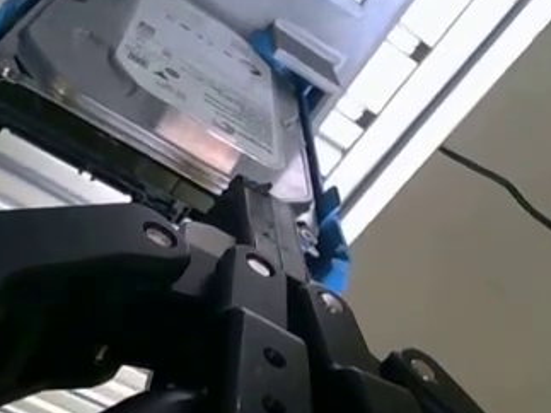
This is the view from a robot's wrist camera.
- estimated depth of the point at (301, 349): 0.096 metres
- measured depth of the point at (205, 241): 0.120 metres
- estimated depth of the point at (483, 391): 1.576 metres
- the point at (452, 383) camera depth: 0.112 metres
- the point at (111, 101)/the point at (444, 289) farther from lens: the point at (444, 289)
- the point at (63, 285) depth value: 0.088 metres
